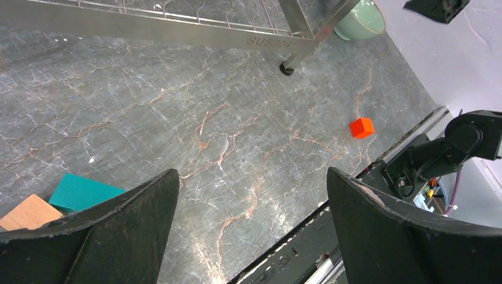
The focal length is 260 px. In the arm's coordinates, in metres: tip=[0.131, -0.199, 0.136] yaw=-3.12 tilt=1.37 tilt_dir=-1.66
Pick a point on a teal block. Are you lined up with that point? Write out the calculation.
Teal block: pixel (80, 192)
Going straight down, the gripper lands at: (189, 214)
Gap right in the image ≈ -0.092 m
Gap up in the image ≈ 0.003 m
Image right, in the arm's axes = (cos(yaw), sin(yaw)) = (cos(-3.12), sin(-3.12)) = (-1.000, -0.022)
Image up, in the arm's axes = (-sin(yaw), cos(yaw)) = (0.022, -1.000)
Move = gap right × image right + gap up × image up = -0.092 × (-1.000, -0.022) + 0.003 × (0.022, -1.000) = (0.092, -0.001) m
Goal = tip + move = (0.131, -0.199) + (0.092, -0.001) = (0.223, -0.200) m
Length of the move = √(0.092² + (-0.001)²) = 0.092 m
Lined up (within 0.02 m)? 0.092 ≥ 0.02, so no
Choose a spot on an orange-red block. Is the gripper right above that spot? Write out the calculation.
Orange-red block: pixel (361, 126)
Going straight down, the gripper lands at: (189, 214)
Gap right in the image ≈ 0.256 m
Gap up in the image ≈ 0.155 m
Image right, in the arm's axes = (cos(yaw), sin(yaw)) = (cos(-3.12), sin(-3.12)) = (-1.000, -0.022)
Image up, in the arm's axes = (-sin(yaw), cos(yaw)) = (0.022, -1.000)
Move = gap right × image right + gap up × image up = 0.256 × (-1.000, -0.022) + 0.155 × (0.022, -1.000) = (-0.253, -0.161) m
Goal = tip + move = (0.131, -0.199) + (-0.253, -0.161) = (-0.122, -0.360) m
Length of the move = √((-0.253)² + (-0.161)²) = 0.300 m
Lined up (within 0.02 m)? 0.300 ≥ 0.02, so no
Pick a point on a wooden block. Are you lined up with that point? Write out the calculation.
Wooden block: pixel (34, 213)
Going straight down, the gripper lands at: (189, 214)
Gap right in the image ≈ -0.115 m
Gap up in the image ≈ -0.014 m
Image right, in the arm's axes = (cos(yaw), sin(yaw)) = (cos(-3.12), sin(-3.12)) = (-1.000, -0.022)
Image up, in the arm's axes = (-sin(yaw), cos(yaw)) = (0.022, -1.000)
Move = gap right × image right + gap up × image up = -0.115 × (-1.000, -0.022) + (-0.014) × (0.022, -1.000) = (0.115, 0.017) m
Goal = tip + move = (0.131, -0.199) + (0.115, 0.017) = (0.246, -0.182) m
Length of the move = √(0.115² + 0.017²) = 0.116 m
Lined up (within 0.02 m)? 0.116 ≥ 0.02, so no
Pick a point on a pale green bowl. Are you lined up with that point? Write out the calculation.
Pale green bowl: pixel (361, 25)
Going straight down, the gripper lands at: (189, 214)
Gap right in the image ≈ 0.267 m
Gap up in the image ≈ 0.356 m
Image right, in the arm's axes = (cos(yaw), sin(yaw)) = (cos(-3.12), sin(-3.12)) = (-1.000, -0.022)
Image up, in the arm's axes = (-sin(yaw), cos(yaw)) = (0.022, -1.000)
Move = gap right × image right + gap up × image up = 0.267 × (-1.000, -0.022) + 0.356 × (0.022, -1.000) = (-0.259, -0.362) m
Goal = tip + move = (0.131, -0.199) + (-0.259, -0.362) = (-0.128, -0.561) m
Length of the move = √((-0.259)² + (-0.362)²) = 0.445 m
Lined up (within 0.02 m)? 0.445 ≥ 0.02, so no
